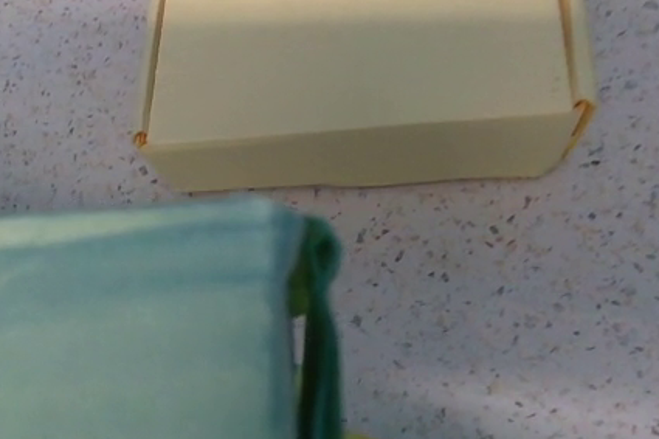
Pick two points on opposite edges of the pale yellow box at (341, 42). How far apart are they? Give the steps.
True size ≈ 15.0 cm
Endpoints: (146, 67), (585, 12)
Size in the image = sqrt((585 - 146)^2 + (67 - 12)^2) = 442 px
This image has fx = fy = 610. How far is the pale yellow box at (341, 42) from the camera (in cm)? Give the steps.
Depth = focal length * true size / size in the image = 610 * 15.0 / 442 = 20.7 cm
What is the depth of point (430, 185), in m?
0.228
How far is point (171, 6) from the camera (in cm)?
23.1
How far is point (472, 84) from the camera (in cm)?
19.0
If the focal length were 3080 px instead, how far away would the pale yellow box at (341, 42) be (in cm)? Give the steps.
Depth = focal length * true size / size in the image = 3080 * 15.0 / 442 = 104.5 cm
